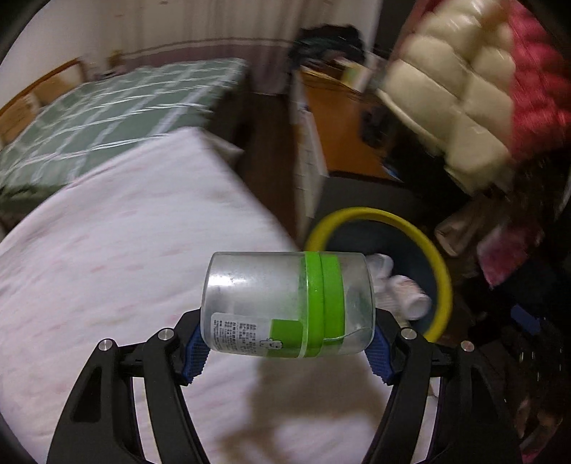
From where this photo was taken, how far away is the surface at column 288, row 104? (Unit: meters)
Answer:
Roughly 2.426 meters
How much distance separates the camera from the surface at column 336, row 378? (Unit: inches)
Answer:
Roughly 6.0 inches
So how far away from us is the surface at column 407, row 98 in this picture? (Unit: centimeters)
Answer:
Roughly 36.7 centimeters
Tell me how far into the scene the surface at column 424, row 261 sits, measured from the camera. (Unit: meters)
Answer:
Roughly 0.336 meters
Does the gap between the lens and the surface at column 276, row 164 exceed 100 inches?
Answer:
Nope
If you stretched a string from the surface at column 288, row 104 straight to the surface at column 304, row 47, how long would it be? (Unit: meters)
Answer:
Roughly 0.897 meters
